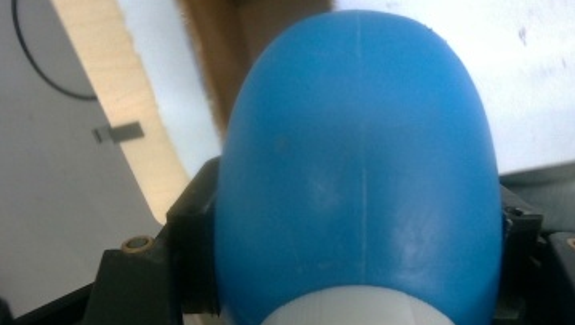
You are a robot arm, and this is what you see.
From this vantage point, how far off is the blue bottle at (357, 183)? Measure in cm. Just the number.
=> 6.5
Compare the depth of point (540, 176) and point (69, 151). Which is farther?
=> point (69, 151)
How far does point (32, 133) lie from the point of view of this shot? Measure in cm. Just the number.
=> 114.9
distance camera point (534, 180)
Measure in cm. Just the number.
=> 52.8
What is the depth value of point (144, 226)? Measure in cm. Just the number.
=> 124.9
